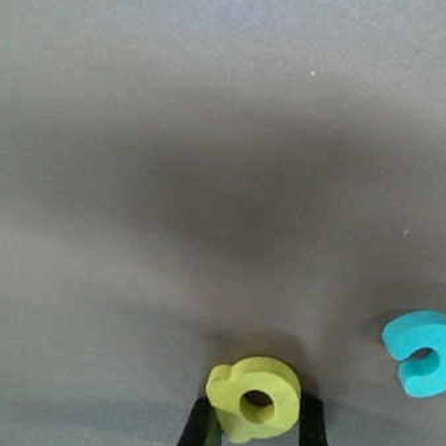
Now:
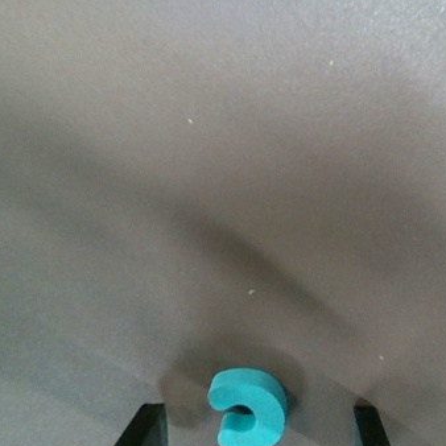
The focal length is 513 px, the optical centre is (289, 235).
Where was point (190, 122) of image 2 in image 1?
[314, 72]
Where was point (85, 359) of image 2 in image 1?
[248, 350]
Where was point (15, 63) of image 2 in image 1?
[119, 62]
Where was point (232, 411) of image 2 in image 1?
[408, 358]
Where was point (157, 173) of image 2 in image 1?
[289, 136]
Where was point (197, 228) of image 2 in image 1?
[340, 182]
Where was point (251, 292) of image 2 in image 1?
[405, 232]
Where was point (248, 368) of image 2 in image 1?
[416, 311]
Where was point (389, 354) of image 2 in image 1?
out of view
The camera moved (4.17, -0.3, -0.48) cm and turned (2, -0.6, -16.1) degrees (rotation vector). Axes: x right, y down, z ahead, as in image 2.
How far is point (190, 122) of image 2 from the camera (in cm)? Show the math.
In image 1: (314, 72)
Lens distortion: small
Corrected for the turn = (314, 72) rotated by (-2, 0.6, 16.1) degrees = (360, 105)
Parallax in x = 360 - 190 = 170 px
Pixels from centre = 360 - 289 = 71 px
Depth = (focal length * move right - pixels from centre * move ahead) / parallax = (513 * 4.17 - 71 * (-0.48)) / 170 = (2139.21 - (-34.08)) / 170 = 2173.29 / 170 = 12.8 cm
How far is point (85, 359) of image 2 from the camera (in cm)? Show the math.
In image 1: (248, 350)
Lens distortion: small
Corrected for the turn = (248, 350) rotated by (-2, 0.6, 16.1) degrees = (220, 353)
Parallax in x = 220 - 85 = 135 px
Pixels from centre = 220 - 289 = -69 px
Depth = (focal length * move right - pixels from centre * move ahead) / parallax = (513 * 4.17 - (-69) * (-0.48)) / 135 = (2139.21 - 33.12) / 135 = 2106.09 / 135 = 15.6 cm
